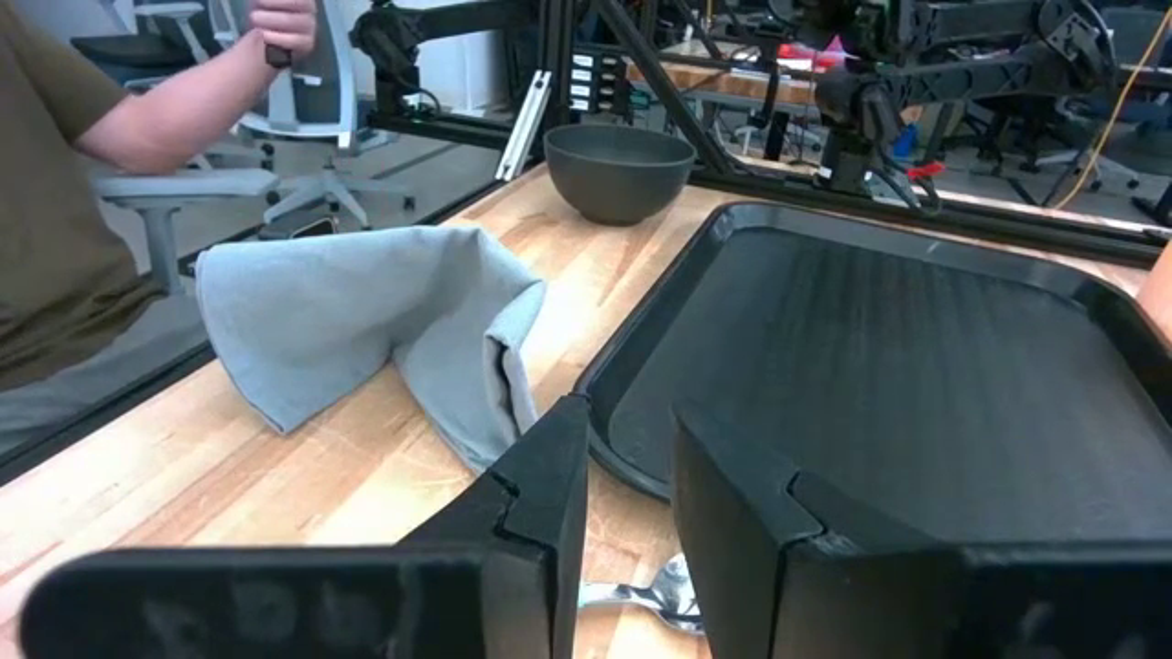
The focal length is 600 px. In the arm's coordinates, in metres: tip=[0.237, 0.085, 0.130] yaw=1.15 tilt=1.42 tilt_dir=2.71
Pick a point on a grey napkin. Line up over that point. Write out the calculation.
Grey napkin: at (416, 295)
Where the gripper would land: below the image
Gap right in the image ≈ -0.098 m
Gap up in the image ≈ 0.203 m
Image right, in the arm's axes = (cos(yaw), sin(yaw)) = (cos(1.15), sin(1.15)) = (0.408, 0.913)
Image up, in the arm's axes = (-sin(yaw), cos(yaw)) = (-0.913, 0.408)
Move = gap right · image right + gap up · image up = -0.098 · (0.408, 0.913) + 0.203 · (-0.913, 0.408) = (-0.225, -0.007) m
New position = tip + move = (0.237, 0.085) + (-0.225, -0.007) = (0.012, 0.078) m
Distance to move = √((-0.225)² + (-0.007)²) = 0.225 m
Lined up before moving (within 0.02 m)? 0.225 ≥ 0.02, so no
